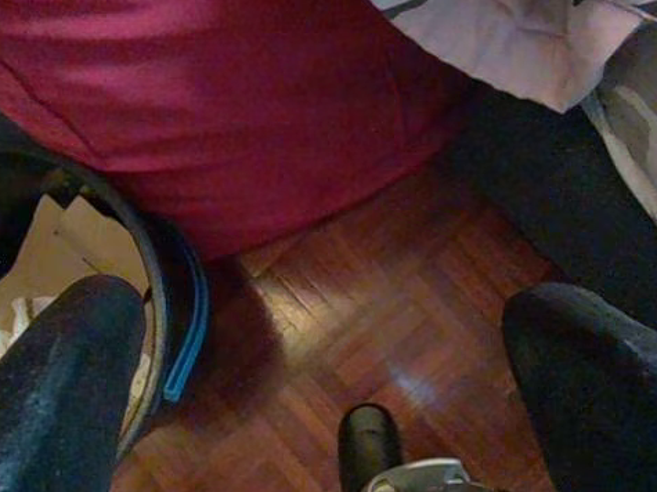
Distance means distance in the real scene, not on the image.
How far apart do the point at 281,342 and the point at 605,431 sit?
1.903ft

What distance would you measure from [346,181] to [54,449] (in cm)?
53.0

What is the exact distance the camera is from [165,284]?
1.317 feet

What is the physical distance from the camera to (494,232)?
2.161 ft

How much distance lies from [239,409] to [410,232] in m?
0.288

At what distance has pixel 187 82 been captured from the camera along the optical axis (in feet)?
1.120

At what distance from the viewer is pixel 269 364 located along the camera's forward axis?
2.095 feet

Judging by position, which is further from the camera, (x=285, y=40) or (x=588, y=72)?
(x=285, y=40)

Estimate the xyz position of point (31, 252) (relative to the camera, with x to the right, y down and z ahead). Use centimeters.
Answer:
(-28.6, 0.6, 50.8)

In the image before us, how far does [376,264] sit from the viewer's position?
0.653m

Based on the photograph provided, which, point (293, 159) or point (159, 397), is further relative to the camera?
point (293, 159)

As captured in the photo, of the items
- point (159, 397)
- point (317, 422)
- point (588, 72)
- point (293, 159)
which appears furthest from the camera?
point (317, 422)

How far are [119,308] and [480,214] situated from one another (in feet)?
2.020

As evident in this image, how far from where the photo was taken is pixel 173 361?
0.385 metres

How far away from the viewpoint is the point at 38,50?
263mm

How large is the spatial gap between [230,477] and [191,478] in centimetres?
4.5

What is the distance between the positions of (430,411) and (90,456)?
1.949 feet

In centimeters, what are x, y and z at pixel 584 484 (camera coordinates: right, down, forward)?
(3.7, 3.5, 8.1)

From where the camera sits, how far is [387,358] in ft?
2.098

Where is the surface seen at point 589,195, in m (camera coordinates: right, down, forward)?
(0.202, -0.039, 0.449)

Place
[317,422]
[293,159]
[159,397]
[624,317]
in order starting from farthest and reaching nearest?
1. [317,422]
2. [293,159]
3. [159,397]
4. [624,317]

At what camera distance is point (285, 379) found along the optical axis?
0.635 meters
